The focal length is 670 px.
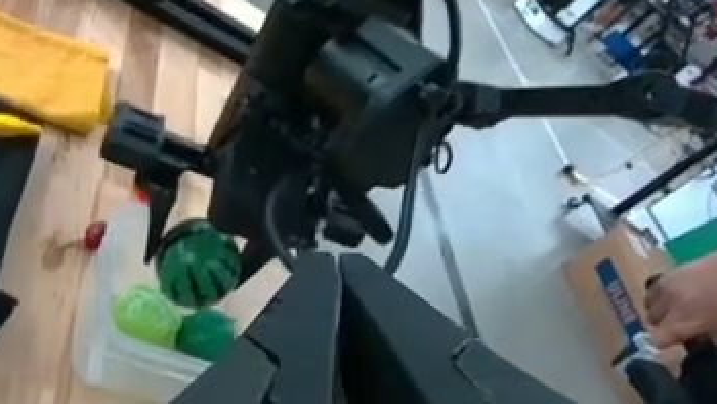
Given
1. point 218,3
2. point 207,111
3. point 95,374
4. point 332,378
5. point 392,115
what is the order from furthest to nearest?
point 218,3 → point 207,111 → point 95,374 → point 392,115 → point 332,378

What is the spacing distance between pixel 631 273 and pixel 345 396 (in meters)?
3.27

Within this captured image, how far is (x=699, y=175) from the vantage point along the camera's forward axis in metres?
3.86

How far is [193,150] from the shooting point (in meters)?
0.42

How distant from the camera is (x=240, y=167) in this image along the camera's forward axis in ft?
1.32

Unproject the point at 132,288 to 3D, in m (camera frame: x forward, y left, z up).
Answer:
(0.494, 0.173, -0.066)

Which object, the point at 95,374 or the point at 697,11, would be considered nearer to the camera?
the point at 95,374

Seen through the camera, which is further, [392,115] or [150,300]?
[150,300]

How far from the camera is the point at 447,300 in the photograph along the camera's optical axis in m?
2.56

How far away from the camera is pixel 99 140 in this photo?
0.61 m

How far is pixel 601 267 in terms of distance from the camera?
3.24m

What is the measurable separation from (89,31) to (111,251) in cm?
32.7

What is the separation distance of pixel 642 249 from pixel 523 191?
0.74m

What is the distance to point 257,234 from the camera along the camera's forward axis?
41.1 cm

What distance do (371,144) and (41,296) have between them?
28.3 centimetres

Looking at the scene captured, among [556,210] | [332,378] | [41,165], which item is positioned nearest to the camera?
[332,378]

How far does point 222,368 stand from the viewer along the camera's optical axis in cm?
6.7

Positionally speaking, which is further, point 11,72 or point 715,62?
point 715,62

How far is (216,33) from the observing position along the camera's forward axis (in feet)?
2.79

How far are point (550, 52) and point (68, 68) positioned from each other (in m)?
5.12

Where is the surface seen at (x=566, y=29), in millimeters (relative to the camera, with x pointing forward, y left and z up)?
(5286, -1594, 1342)

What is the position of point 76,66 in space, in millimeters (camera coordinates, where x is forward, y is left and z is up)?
(632, 282, 135)

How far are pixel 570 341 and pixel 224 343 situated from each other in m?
2.75
